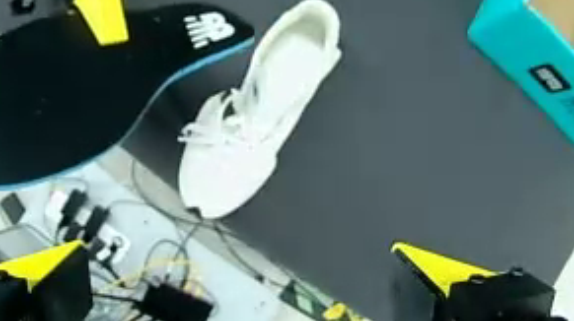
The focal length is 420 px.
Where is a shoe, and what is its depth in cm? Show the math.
Location: (235, 136)
Opposite edges: (184, 204), (338, 17)
Size in the image = sqrt((338 - 184)^2 + (204 - 17)^2) = 242 px
True size: about 27.6 cm
Depth = focal length * true size / size in the image = 420 * 27.6 / 242 = 47.9 cm
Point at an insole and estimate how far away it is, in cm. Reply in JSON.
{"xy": [44, 101], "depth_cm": 19.4}
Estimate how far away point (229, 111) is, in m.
0.480
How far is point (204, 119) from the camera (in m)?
0.510
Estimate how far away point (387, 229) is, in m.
0.522
